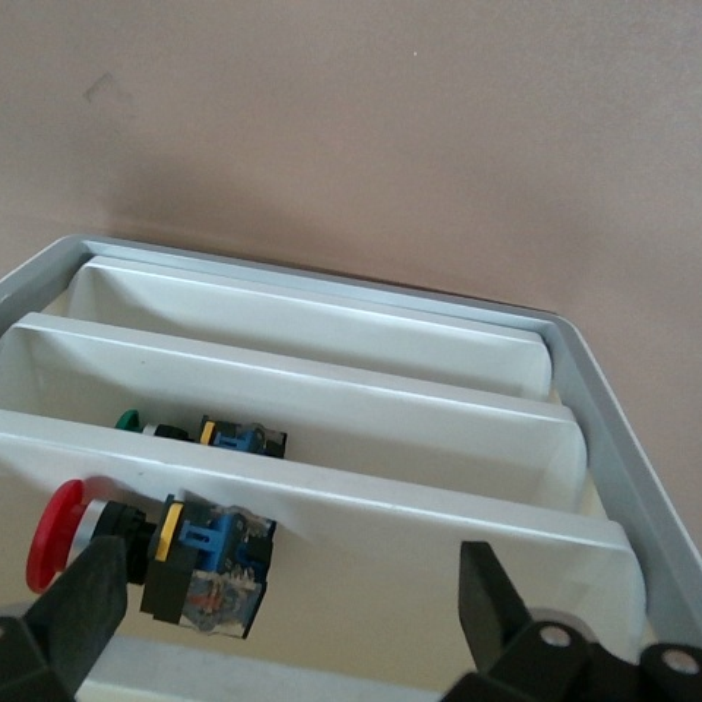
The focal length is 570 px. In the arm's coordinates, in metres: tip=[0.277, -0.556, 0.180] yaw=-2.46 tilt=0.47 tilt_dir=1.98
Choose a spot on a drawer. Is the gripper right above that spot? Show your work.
Drawer: pixel (294, 512)
Going straight down, the gripper lands at: (310, 494)
Error right in the picture ≈ -0.006 m
Error up in the picture ≈ -0.007 m
Picture right, in the arm's axes = (cos(yaw), sin(yaw)) = (cos(-2.46), sin(-2.46)) = (-0.777, -0.630)
Picture up, in the arm's axes = (-sin(yaw), cos(yaw)) = (0.630, -0.777)
Move = error right × picture right + error up × picture up = -0.006 × (-0.777, -0.630) + (-0.007) × (0.630, -0.777) = (0.000, 0.009) m
New position = tip + move = (0.277, -0.556) + (0.000, 0.009) = (0.277, -0.547) m
Distance to move = √(0.000² + 0.009²) = 0.009 m
Lined up (within 0.02 m)? 0.009 < 0.02, so yes
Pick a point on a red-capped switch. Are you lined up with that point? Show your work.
Red-capped switch: pixel (142, 547)
Going straight down, the gripper lands at: (310, 494)
Error right in the picture ≈ -0.055 m
Error up in the picture ≈ -0.014 m
Picture right, in the arm's axes = (cos(yaw), sin(yaw)) = (cos(-2.46), sin(-2.46)) = (-0.777, -0.630)
Picture up, in the arm's axes = (-sin(yaw), cos(yaw)) = (0.630, -0.777)
Move = error right × picture right + error up × picture up = -0.055 × (-0.777, -0.630) + (-0.014) × (0.630, -0.777) = (0.034, 0.046) m
New position = tip + move = (0.277, -0.556) + (0.034, 0.046) = (0.311, -0.510) m
Distance to move = √(0.034² + 0.046²) = 0.057 m
Lined up (within 0.02 m)? 0.057 ≥ 0.02, so no
